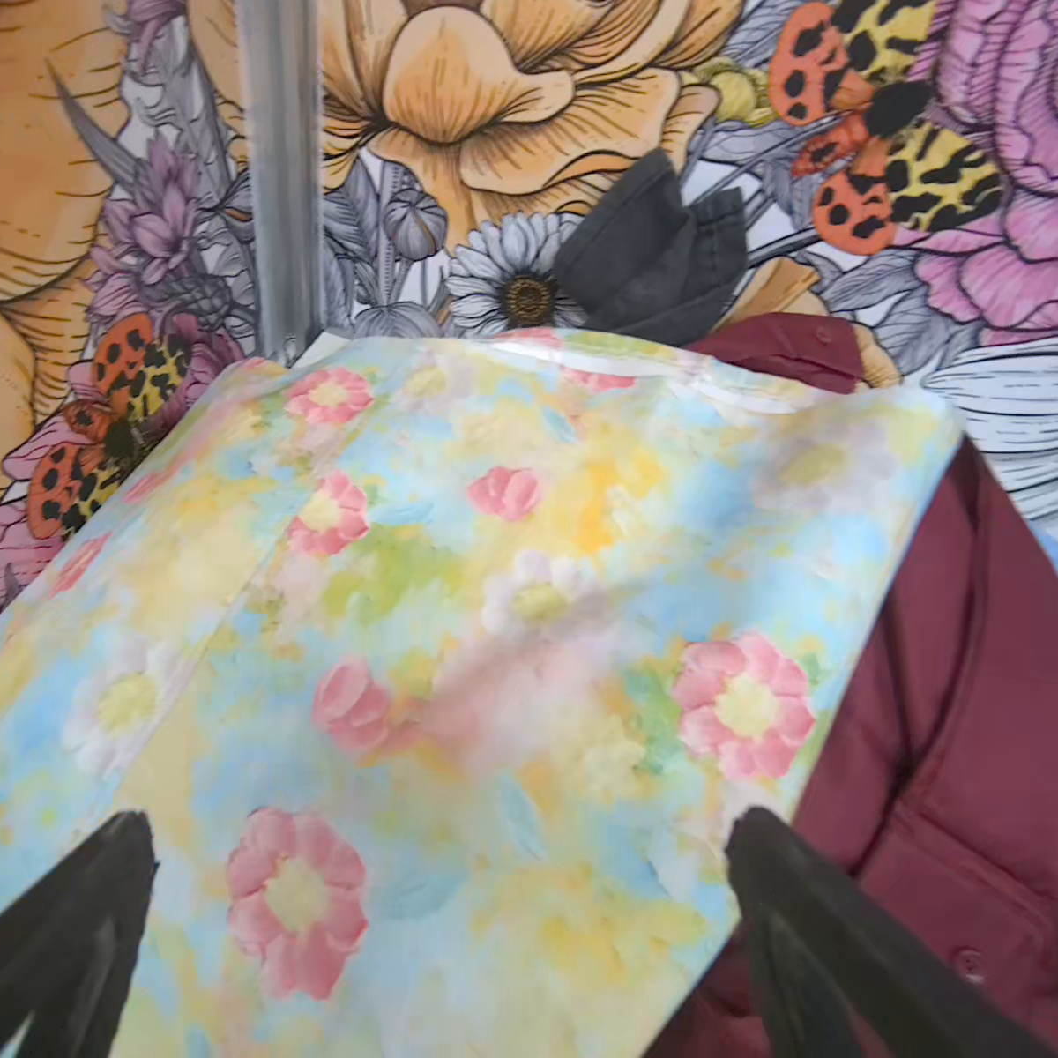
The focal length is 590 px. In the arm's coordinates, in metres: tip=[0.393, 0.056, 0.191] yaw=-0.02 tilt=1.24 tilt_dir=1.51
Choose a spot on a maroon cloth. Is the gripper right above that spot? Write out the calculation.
Maroon cloth: at (993, 750)
Where the gripper would land: (392, 975)
Offset right in the picture ~ 0.216 m
Offset up in the picture ~ 0.062 m
Picture right, in the arm's axes = (cos(yaw), sin(yaw)) = (cos(-0.02), sin(-0.02)) = (1.000, -0.020)
Picture up, in the arm's axes = (-sin(yaw), cos(yaw)) = (0.020, 1.000)
Move = offset right * picture right + offset up * picture up = 0.216 * (1.000, -0.020) + 0.062 * (0.020, 1.000) = (0.217, 0.058) m
Goal = tip + move = (0.393, 0.056) + (0.217, 0.058) = (0.610, 0.114) m
Length of the move = sqrt(0.217**2 + 0.058**2) = 0.225 m
Lined up (within 0.02 m)? 0.225 >= 0.02, so no
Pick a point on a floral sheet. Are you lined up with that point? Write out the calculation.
Floral sheet: at (444, 596)
Where the gripper would land: (392, 975)
Offset right in the picture ~ 0.014 m
Offset up in the picture ~ 0.114 m
Picture right, in the arm's axes = (cos(yaw), sin(yaw)) = (cos(-0.02), sin(-0.02)) = (1.000, -0.020)
Picture up, in the arm's axes = (-sin(yaw), cos(yaw)) = (0.020, 1.000)
Move = offset right * picture right + offset up * picture up = 0.014 * (1.000, -0.020) + 0.114 * (0.020, 1.000) = (0.016, 0.114) m
Goal = tip + move = (0.393, 0.056) + (0.016, 0.114) = (0.409, 0.170) m
Length of the move = sqrt(0.016**2 + 0.114**2) = 0.115 m
Lined up (within 0.02 m)? 0.115 >= 0.02, so no
